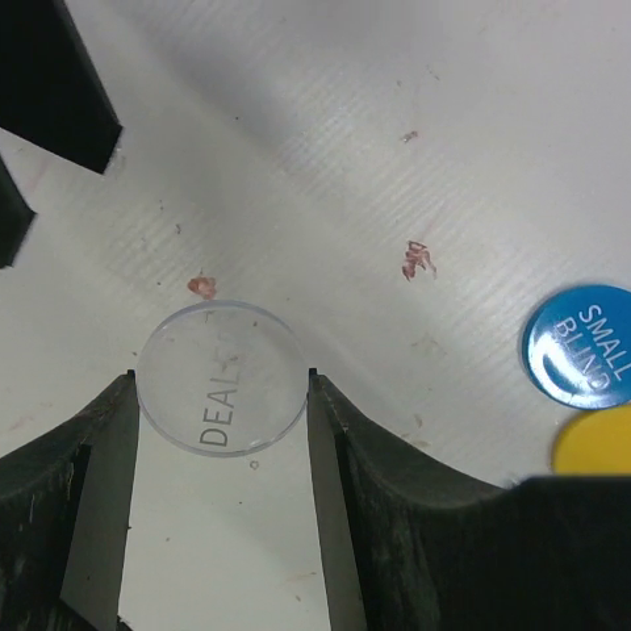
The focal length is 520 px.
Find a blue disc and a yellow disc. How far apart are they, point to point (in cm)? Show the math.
Blue disc: pixel (594, 338), depth ~ 20.0 cm
Yellow disc: pixel (618, 441), depth ~ 20.4 cm
Gap in the image plane ~ 4.3 cm
Depth gap = 20.4 - 20.0 = 0.4 cm
Distance = sqrt(gap in the image plane**2 + depth gap**2) = sqrt(4.3**2 + 0.4**2) = 4.3 cm
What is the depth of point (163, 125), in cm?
22.4
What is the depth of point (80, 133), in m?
0.118
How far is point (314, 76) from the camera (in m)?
0.208
